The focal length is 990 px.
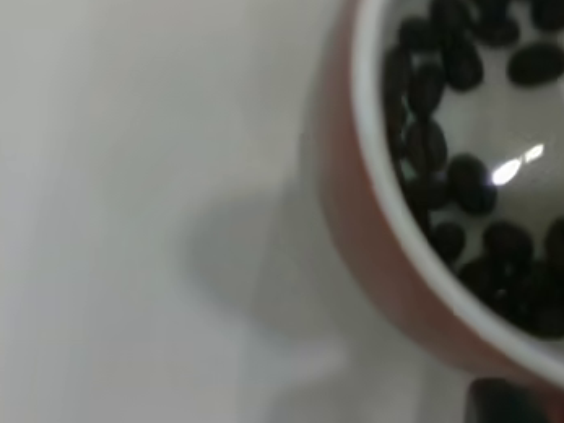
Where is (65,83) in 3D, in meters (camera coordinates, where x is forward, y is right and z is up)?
(0.228, -0.049, 0.029)

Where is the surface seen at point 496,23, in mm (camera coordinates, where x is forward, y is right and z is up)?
(216, 47, 41)

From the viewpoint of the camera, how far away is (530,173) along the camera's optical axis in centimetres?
21.6

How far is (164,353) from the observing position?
21.7 cm

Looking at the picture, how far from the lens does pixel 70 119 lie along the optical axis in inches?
8.95

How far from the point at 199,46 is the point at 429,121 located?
0.181 feet

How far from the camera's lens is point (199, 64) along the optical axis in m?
0.226

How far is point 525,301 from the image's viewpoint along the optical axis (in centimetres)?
20.4

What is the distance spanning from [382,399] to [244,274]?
4.1 centimetres

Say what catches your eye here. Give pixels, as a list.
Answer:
- cup (428,311)

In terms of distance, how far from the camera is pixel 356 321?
0.709 feet

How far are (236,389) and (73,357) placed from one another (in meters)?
0.036

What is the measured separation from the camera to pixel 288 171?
8.77 inches

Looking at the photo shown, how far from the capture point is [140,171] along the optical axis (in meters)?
0.224
